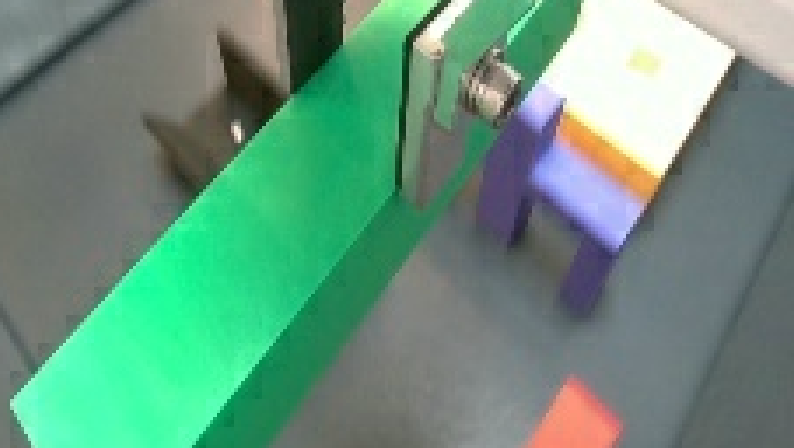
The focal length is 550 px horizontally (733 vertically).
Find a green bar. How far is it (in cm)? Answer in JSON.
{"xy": [148, 418], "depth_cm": 11.4}
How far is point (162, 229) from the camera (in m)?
0.428
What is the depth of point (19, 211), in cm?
44.3
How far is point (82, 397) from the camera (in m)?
0.116
